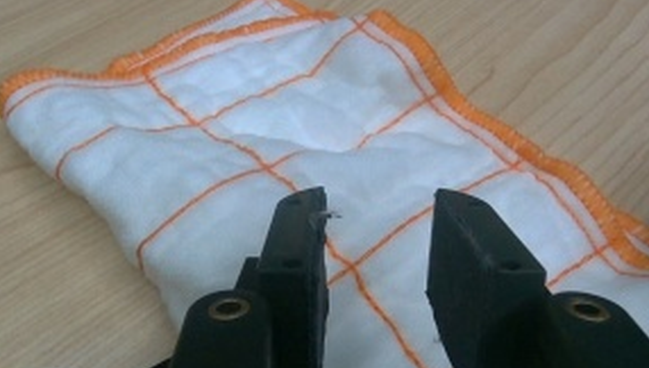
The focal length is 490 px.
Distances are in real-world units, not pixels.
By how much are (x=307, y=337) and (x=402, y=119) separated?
13.9 centimetres

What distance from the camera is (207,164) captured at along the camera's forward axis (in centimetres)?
15.6

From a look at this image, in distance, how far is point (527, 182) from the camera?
178 millimetres

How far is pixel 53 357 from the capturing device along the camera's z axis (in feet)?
0.463

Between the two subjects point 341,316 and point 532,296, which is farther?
point 341,316

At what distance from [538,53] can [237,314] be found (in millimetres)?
215

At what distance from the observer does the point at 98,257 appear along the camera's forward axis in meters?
0.161

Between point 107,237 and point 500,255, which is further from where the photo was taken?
point 107,237

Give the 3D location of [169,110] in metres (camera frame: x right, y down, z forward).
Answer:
(-0.058, -0.027, 0.186)

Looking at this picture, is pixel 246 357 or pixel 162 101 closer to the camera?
pixel 246 357

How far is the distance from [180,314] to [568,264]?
12.7 cm

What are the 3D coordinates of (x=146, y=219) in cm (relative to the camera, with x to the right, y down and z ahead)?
(-5.3, 1.1, 14.7)

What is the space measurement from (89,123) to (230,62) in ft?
0.202

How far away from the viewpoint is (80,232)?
16.6 cm

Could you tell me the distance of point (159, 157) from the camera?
6.18 inches

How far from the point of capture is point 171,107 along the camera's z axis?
186mm

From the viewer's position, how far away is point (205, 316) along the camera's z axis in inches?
2.73

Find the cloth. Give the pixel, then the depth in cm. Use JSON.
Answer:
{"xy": [307, 137], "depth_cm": 19.1}
